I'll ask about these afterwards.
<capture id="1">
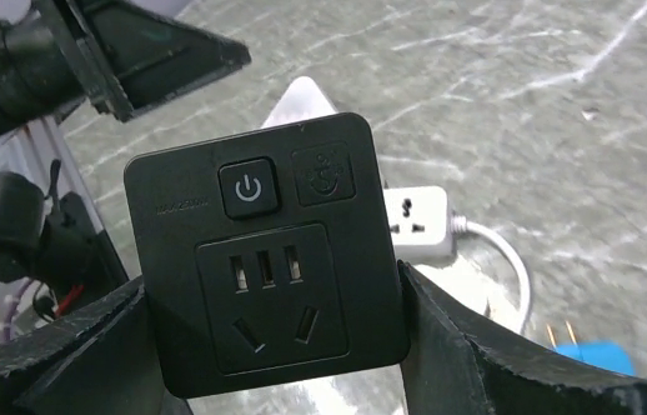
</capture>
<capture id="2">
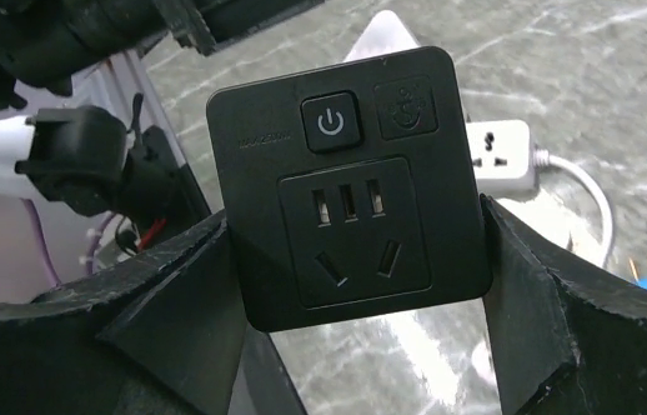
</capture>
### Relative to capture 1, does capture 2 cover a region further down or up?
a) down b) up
a

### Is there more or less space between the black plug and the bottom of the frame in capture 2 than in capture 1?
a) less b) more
b

